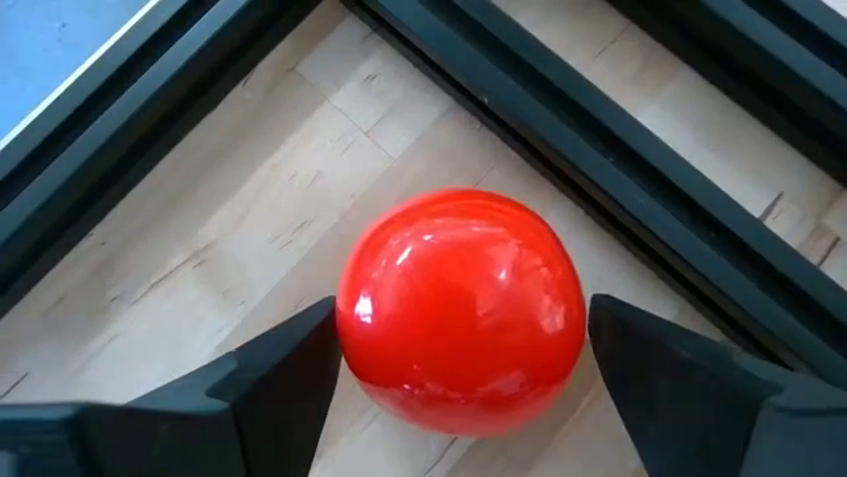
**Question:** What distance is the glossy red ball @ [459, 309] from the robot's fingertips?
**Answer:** 26 mm

